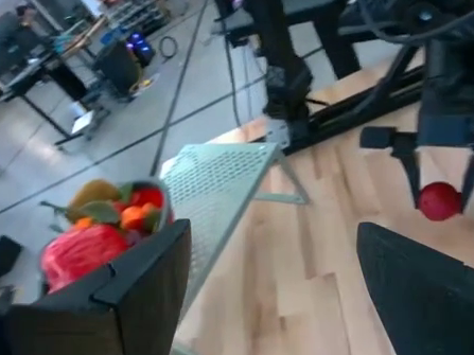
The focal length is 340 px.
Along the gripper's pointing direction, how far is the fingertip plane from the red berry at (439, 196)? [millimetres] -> 276 millimeters
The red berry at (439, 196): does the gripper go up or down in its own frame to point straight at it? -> Down
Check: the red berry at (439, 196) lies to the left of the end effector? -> No
